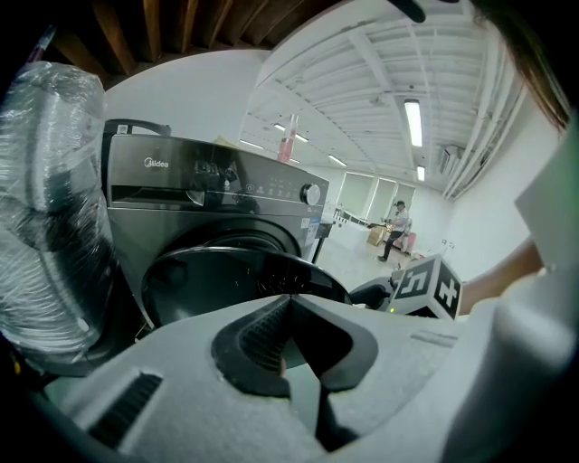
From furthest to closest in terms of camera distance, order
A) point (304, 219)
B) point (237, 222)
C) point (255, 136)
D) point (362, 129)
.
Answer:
point (255, 136), point (362, 129), point (304, 219), point (237, 222)

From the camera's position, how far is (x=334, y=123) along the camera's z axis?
2.76 metres

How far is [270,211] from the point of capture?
34.0 centimetres

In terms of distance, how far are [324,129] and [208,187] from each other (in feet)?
13.39

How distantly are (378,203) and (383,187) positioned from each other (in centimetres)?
70.8

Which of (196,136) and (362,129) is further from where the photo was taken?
(362,129)

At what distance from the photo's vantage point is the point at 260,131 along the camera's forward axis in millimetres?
4038

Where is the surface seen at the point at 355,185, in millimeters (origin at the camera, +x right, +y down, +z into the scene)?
(2926, -1867, 5623)

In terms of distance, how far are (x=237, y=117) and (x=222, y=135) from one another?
29.2 centimetres

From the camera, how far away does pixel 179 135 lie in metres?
0.98

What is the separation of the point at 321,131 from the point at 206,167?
4197 millimetres

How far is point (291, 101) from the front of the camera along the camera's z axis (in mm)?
2263

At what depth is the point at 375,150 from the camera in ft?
10.96

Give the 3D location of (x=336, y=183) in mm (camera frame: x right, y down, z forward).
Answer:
(2120, -2026, 5877)

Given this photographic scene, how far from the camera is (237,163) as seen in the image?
0.25m

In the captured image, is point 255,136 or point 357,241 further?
point 255,136

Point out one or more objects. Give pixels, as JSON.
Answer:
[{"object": "door", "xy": [236, 280]}]

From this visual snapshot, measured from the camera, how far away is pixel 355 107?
1910mm
